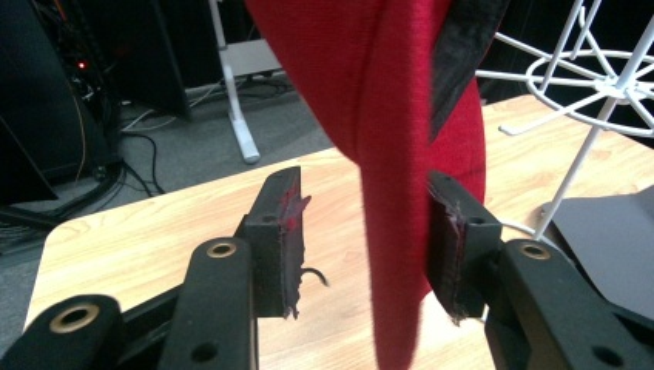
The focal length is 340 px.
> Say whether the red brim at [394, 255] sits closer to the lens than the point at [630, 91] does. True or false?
True.
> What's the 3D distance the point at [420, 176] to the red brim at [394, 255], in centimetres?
Around 2.4 centimetres.
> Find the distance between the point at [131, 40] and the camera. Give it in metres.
Around 1.398 metres.
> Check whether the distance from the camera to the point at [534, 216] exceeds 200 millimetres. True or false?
True.
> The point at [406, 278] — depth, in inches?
Around 3.6 inches.
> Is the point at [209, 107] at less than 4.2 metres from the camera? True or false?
True.
